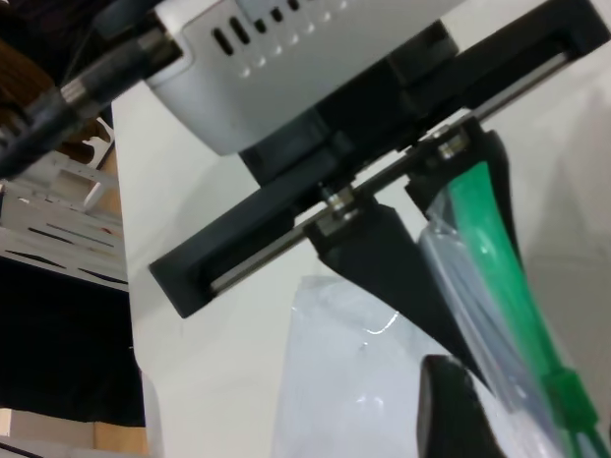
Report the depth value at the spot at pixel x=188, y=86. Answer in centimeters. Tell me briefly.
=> Measured from the camera, the spot at pixel x=188, y=86 is 9.7cm away.
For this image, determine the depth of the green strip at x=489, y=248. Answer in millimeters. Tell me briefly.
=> From where the picture was taken, the green strip at x=489, y=248 is about 133mm away.
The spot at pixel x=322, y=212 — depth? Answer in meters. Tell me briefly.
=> The spot at pixel x=322, y=212 lies at roughly 0.158m from the camera.
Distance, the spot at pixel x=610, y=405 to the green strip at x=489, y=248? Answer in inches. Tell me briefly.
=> Straight-line distance, the spot at pixel x=610, y=405 to the green strip at x=489, y=248: 3.7in.
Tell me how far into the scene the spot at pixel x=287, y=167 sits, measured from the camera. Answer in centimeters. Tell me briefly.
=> The estimated depth of the spot at pixel x=287, y=167 from the camera is 14.9cm.
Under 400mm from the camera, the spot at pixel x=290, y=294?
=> yep
